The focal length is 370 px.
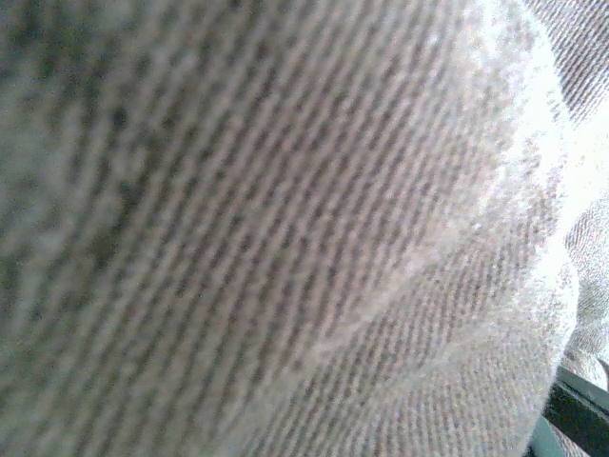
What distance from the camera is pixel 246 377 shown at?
6.7 centimetres

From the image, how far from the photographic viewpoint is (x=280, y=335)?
0.070 meters

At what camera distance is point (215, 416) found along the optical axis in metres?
0.065

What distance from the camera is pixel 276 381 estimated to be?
0.225ft
